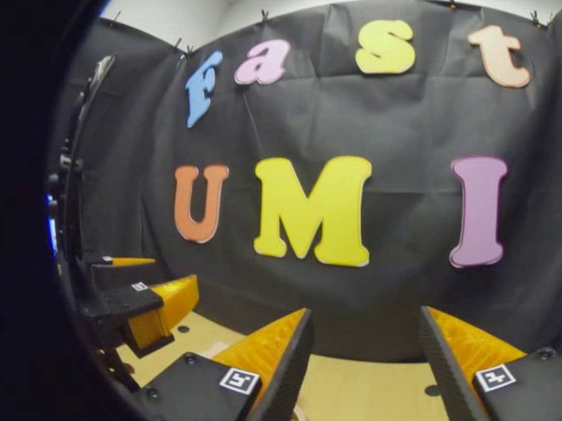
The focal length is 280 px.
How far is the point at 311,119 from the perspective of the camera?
802mm

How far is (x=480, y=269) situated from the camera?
1.889ft

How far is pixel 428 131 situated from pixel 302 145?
368mm

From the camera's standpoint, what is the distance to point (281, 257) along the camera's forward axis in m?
0.84

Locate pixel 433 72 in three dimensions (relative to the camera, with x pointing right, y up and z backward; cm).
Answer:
(42.4, 48.8, -64.1)

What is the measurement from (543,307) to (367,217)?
64.7 cm

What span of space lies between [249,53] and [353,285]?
1053mm

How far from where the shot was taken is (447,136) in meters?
0.62

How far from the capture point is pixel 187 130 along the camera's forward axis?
45.07 inches

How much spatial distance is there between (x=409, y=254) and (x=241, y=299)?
0.62 meters

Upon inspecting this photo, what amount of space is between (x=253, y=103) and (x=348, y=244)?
2.129 ft

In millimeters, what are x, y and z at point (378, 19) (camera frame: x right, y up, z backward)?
(273, 769, -705)

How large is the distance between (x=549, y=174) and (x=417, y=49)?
0.61 metres

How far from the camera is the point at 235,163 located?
963 millimetres

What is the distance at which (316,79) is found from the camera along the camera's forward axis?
2.669ft

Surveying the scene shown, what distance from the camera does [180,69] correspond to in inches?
49.46

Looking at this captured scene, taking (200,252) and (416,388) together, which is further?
(200,252)

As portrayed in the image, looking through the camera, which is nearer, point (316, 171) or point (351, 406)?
point (351, 406)

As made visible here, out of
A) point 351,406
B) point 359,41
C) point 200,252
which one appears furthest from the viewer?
point 200,252

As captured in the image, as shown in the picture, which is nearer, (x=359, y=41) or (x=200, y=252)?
(x=359, y=41)

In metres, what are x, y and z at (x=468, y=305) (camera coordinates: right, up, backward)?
(0.497, -0.303, -0.584)

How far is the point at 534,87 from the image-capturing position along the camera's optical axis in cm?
49.7

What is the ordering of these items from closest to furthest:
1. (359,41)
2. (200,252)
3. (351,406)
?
(351,406) → (359,41) → (200,252)
